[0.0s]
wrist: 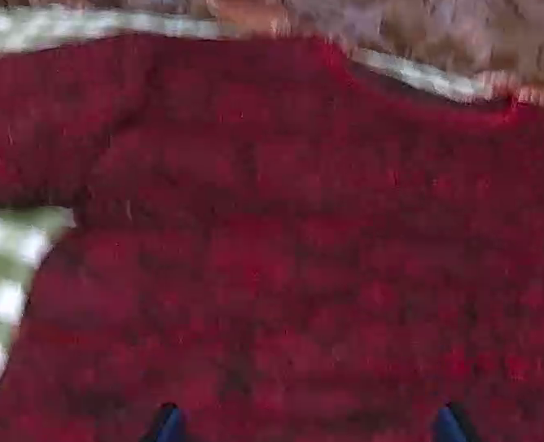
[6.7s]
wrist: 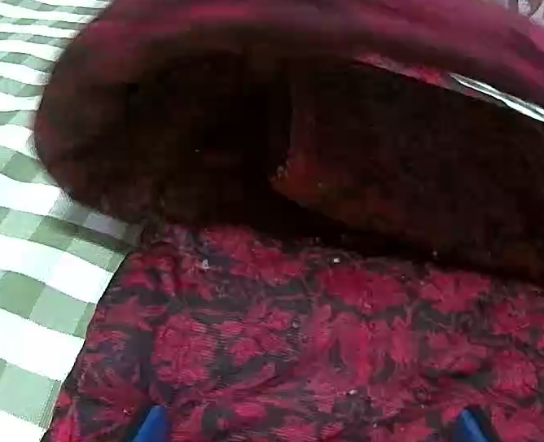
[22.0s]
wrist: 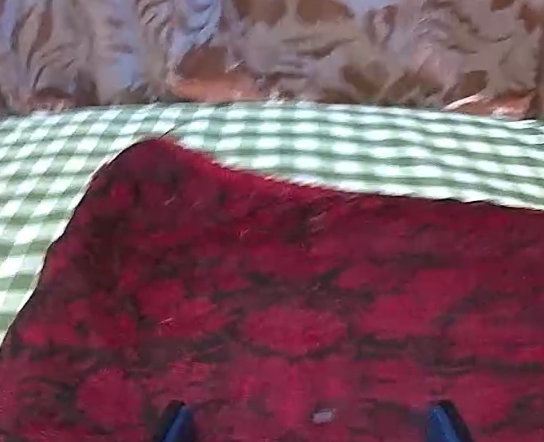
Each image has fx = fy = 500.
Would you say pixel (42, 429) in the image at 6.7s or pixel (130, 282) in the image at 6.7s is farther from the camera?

pixel (130, 282) in the image at 6.7s

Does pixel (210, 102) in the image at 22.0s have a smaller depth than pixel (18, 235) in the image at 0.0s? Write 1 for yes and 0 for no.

0

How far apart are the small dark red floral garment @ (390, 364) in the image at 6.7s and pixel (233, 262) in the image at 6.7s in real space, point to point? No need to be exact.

2 inches

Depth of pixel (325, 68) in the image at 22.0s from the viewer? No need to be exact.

19 inches

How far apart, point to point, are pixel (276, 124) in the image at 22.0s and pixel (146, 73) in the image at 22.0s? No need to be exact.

6 inches

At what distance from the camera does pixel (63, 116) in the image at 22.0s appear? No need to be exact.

17 inches

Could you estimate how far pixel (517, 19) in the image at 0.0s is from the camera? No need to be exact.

17 inches

